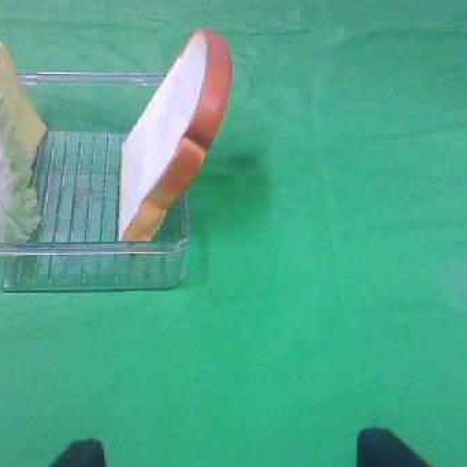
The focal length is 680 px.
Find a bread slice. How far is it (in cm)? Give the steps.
Pixel: (166, 144)
Endpoints: (118, 224), (228, 50)
Apparent span = sqrt((228 - 118)**2 + (224 - 50)**2) = 206 px
True span ~ 13.8 cm
Distance = focal length * true span / apparent span = 680 * 13.8 / 206 = 45.6 cm
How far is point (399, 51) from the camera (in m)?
0.681
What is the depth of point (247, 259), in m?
0.484
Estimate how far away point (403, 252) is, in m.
0.498
